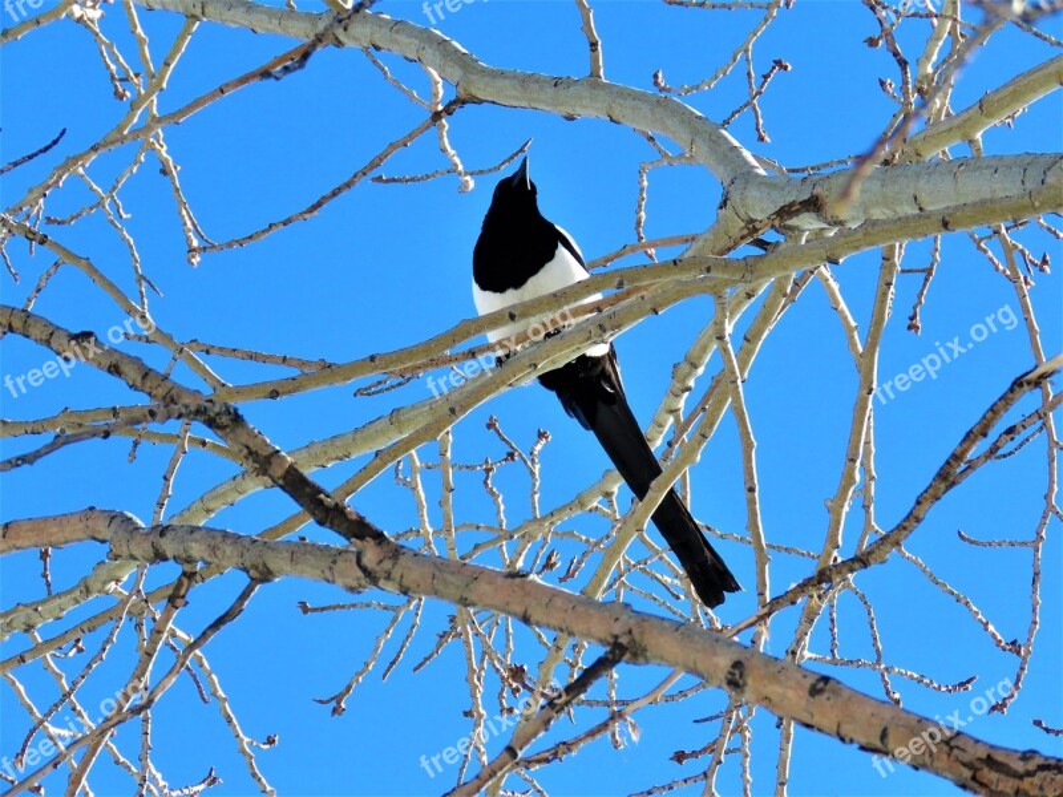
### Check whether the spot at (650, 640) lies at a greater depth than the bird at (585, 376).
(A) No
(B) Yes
(A)

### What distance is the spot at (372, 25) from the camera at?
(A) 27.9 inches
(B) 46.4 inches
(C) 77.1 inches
(B)

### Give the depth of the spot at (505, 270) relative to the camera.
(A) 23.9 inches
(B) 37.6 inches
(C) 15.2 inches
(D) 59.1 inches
(D)

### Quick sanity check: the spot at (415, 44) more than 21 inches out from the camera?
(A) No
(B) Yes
(B)

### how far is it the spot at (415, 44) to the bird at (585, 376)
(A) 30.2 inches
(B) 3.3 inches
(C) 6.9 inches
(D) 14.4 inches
(D)

